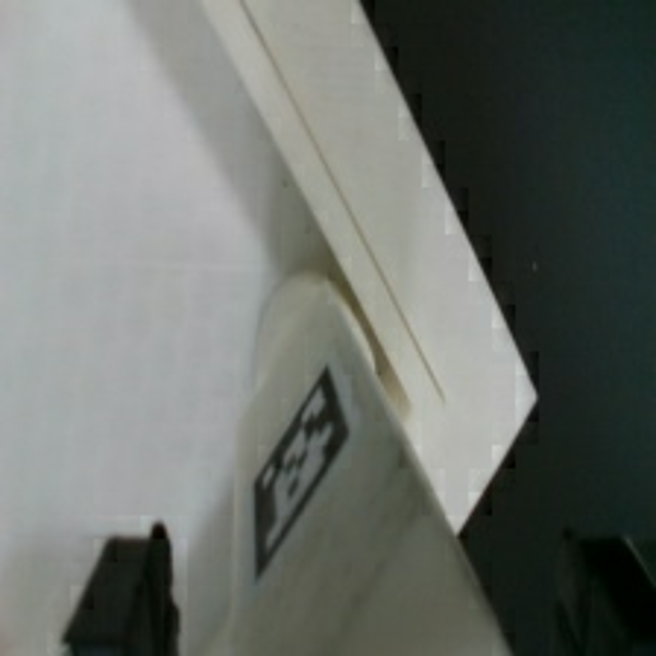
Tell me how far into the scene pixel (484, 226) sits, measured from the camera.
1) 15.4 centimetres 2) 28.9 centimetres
1
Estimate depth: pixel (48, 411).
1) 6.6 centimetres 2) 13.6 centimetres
2
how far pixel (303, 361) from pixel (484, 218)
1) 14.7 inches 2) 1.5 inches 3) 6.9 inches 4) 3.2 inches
4
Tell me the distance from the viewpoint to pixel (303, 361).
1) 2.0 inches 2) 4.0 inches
2
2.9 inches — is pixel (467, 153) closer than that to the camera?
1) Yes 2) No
2
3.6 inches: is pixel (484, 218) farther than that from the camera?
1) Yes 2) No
1
